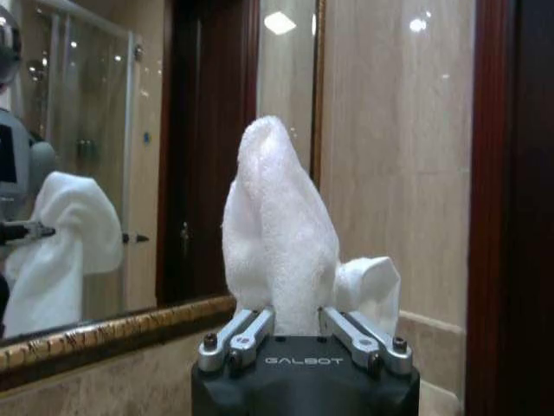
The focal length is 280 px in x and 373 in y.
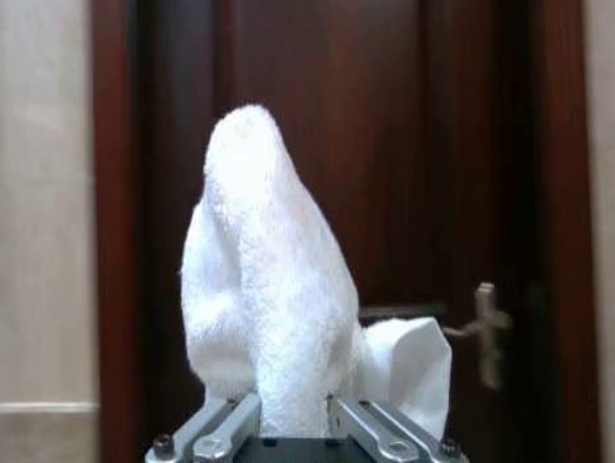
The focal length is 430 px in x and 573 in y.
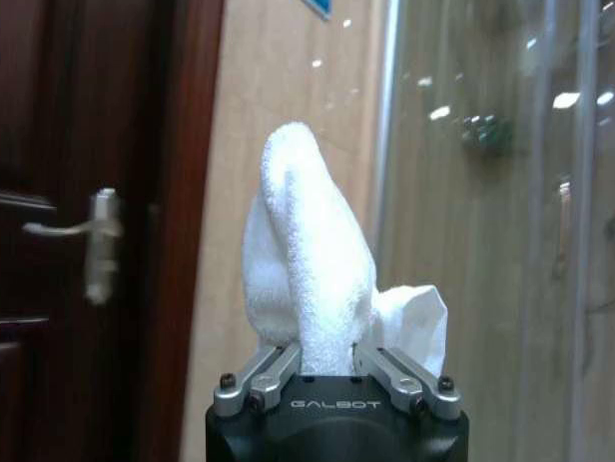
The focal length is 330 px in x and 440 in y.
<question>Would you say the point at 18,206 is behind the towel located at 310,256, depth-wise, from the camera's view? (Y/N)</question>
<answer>Y</answer>
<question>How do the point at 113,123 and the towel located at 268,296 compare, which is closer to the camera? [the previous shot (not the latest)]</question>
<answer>The towel located at 268,296</answer>
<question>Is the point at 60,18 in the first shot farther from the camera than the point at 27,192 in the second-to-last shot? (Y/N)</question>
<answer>Y</answer>
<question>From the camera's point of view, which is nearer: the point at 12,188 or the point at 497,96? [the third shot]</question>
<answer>The point at 12,188</answer>
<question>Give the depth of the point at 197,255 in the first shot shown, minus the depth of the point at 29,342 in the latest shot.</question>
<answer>0.99 meters</answer>
